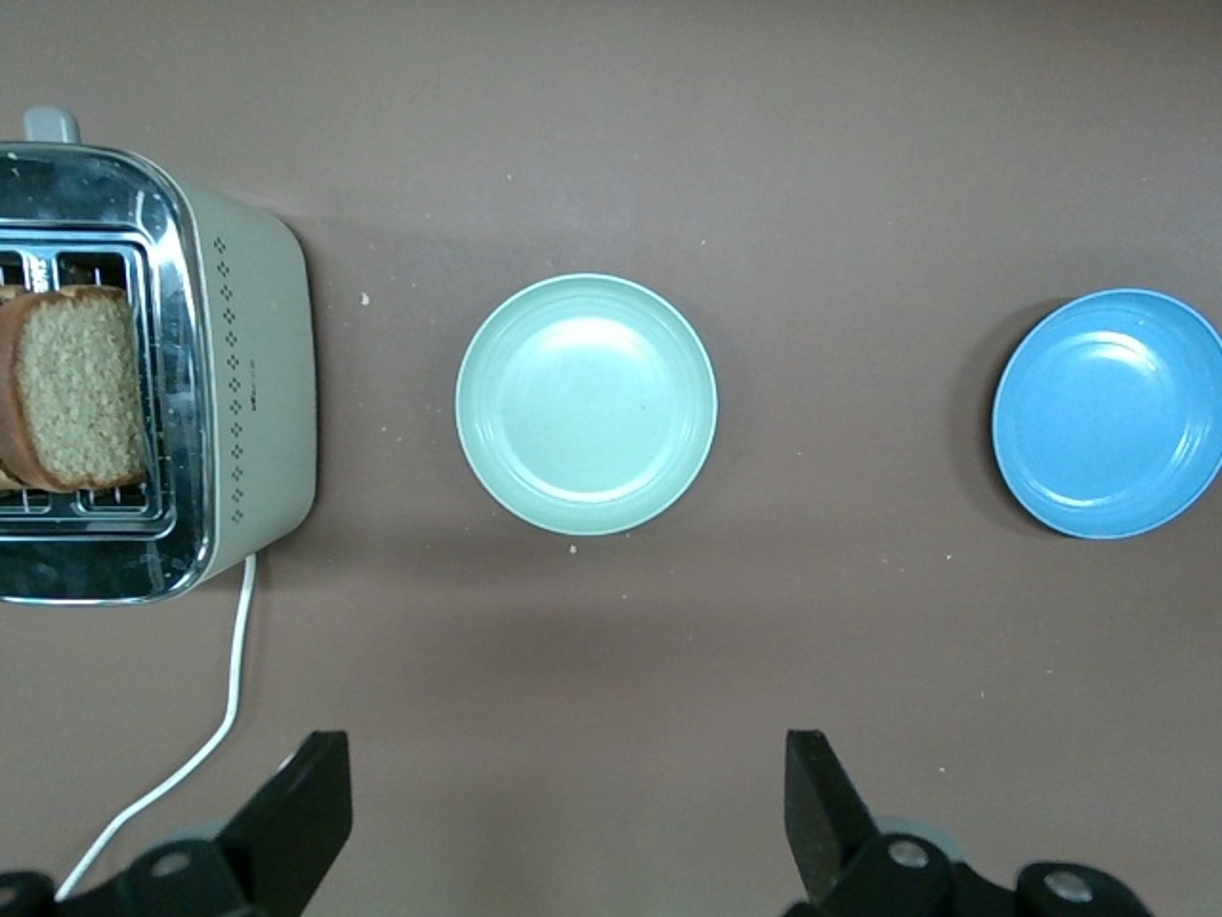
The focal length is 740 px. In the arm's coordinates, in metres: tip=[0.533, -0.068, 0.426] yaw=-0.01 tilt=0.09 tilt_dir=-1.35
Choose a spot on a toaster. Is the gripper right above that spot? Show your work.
Toaster: pixel (210, 268)
Spot straight below the gripper: (593, 452)
Offset right in the picture ≈ -0.209 m
Offset up in the picture ≈ 0.133 m
Picture right, in the arm's axes = (cos(yaw), sin(yaw)) = (cos(-0.01), sin(-0.01)) = (1.000, -0.010)
Picture up, in the arm's axes = (-sin(yaw), cos(yaw)) = (0.010, 1.000)
Move = offset right × picture right + offset up × picture up = -0.209 × (1.000, -0.010) + 0.133 × (0.010, 1.000) = (-0.208, 0.135) m
Goal = tip + move = (0.533, -0.068) + (-0.208, 0.135) = (0.325, 0.067) m
Length of the move = √((-0.208)² + 0.135²) = 0.248 m
Lined up (within 0.02 m)? 0.248 ≥ 0.02, so no
